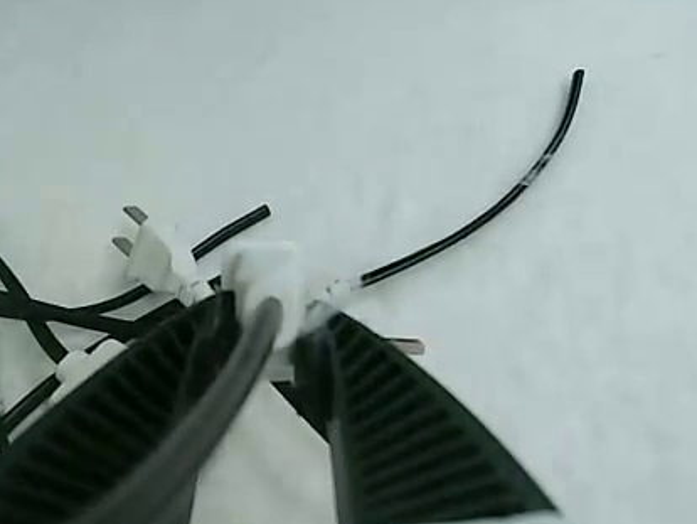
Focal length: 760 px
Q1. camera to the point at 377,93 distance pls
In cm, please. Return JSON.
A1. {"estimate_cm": 30}

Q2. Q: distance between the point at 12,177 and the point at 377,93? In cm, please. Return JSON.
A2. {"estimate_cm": 15}

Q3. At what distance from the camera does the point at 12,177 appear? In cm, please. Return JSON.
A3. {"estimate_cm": 30}

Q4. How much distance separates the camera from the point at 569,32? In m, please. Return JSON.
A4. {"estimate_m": 0.31}

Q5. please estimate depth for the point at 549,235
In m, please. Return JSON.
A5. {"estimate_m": 0.25}

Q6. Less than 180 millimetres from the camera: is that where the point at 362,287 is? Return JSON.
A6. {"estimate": false}

